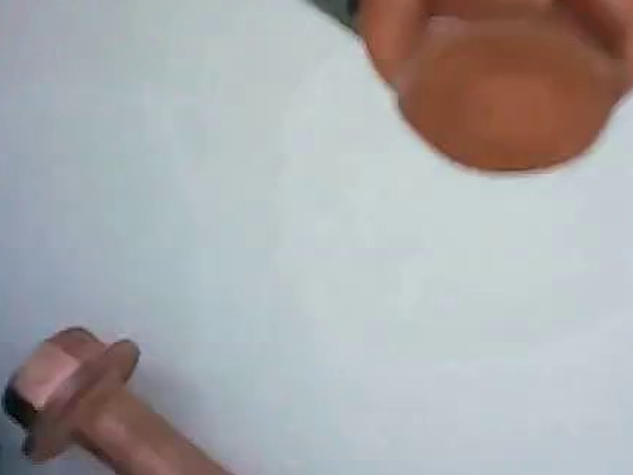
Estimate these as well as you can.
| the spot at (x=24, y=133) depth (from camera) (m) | 0.241 |
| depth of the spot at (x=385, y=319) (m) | 0.247 |
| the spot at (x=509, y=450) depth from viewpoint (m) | 0.256 |
